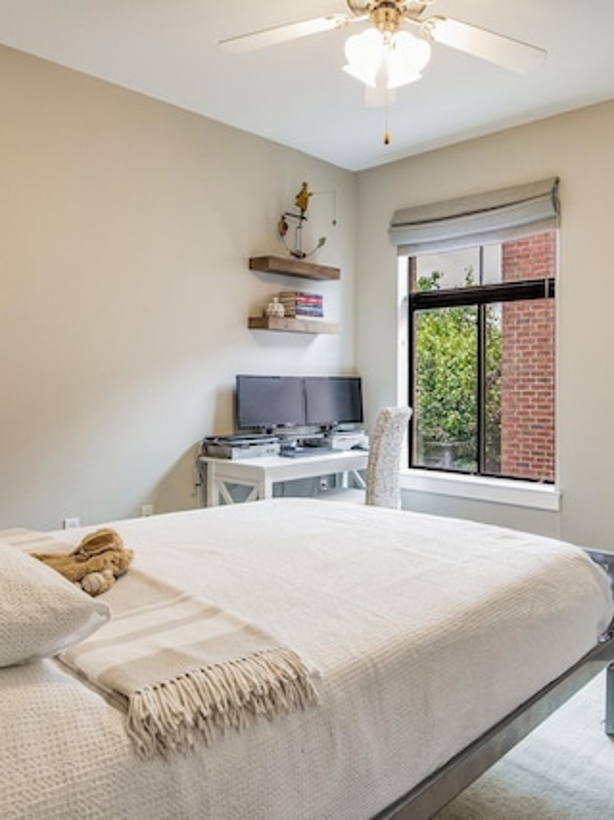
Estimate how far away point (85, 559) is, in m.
1.510
